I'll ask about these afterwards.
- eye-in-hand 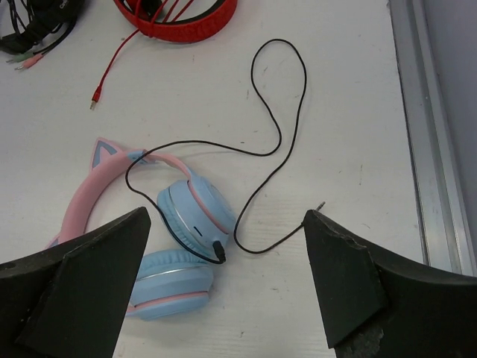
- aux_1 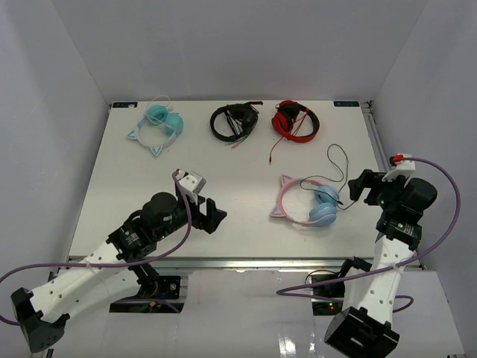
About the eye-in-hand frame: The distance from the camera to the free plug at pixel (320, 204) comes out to 323 mm.
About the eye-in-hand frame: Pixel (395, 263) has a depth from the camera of 80 mm.
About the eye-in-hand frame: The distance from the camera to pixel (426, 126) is 338 mm.
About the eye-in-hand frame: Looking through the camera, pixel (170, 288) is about 249 mm away.
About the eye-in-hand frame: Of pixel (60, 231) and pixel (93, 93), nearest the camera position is pixel (60, 231).
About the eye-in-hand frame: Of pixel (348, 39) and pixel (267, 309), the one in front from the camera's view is pixel (267, 309).
